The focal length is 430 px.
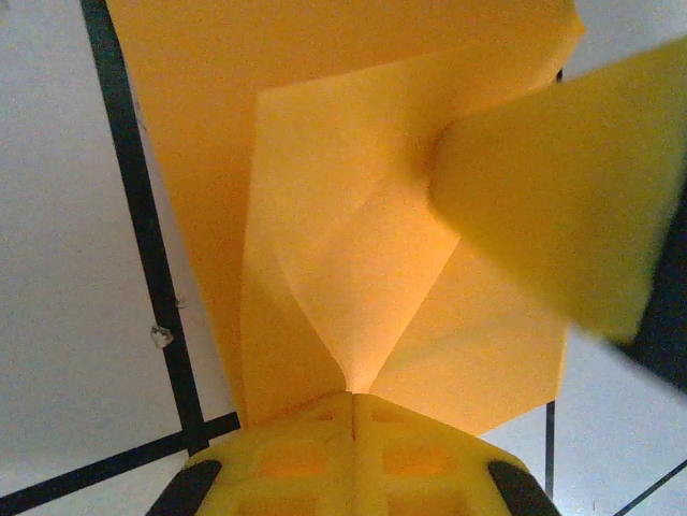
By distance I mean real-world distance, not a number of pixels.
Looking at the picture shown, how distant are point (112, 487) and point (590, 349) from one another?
0.440ft

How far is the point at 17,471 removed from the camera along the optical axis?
0.067 m

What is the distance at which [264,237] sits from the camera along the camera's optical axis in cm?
7.7

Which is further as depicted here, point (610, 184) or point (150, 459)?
point (150, 459)

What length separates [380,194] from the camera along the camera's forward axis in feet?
0.280

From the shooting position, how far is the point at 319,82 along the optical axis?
0.247 ft

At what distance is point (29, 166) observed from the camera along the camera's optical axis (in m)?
0.060

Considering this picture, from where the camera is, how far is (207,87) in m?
0.068

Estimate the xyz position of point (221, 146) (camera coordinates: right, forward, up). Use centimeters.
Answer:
(-2.0, 7.0, 1.9)

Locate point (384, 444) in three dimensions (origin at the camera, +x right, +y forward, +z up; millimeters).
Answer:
(7, 69, -30)

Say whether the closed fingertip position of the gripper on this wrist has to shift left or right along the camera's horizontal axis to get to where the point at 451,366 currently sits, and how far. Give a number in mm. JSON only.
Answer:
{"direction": "right", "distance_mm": 26}

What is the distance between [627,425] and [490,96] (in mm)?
136

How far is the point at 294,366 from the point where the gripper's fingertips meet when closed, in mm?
19

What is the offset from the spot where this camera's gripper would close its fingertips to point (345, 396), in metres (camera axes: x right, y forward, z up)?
(-0.001, -0.006, 0.006)

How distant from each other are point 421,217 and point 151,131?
54mm

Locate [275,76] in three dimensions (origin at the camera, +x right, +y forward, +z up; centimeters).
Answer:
(-1.1, 7.2, 3.1)

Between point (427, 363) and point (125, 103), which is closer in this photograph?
point (125, 103)

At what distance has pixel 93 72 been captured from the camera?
62 mm

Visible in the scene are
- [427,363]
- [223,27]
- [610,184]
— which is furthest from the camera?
[427,363]

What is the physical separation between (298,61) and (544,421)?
0.123m

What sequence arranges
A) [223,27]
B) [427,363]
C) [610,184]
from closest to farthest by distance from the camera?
[610,184] < [223,27] < [427,363]

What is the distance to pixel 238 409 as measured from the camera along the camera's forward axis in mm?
82

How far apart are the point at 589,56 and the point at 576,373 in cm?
9.2

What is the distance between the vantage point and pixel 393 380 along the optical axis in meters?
0.098

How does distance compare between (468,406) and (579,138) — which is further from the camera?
(468,406)

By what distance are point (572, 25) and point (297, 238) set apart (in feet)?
0.282

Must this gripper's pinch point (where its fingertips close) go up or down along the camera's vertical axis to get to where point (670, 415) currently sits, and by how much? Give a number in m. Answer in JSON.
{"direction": "down", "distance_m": 0.028}
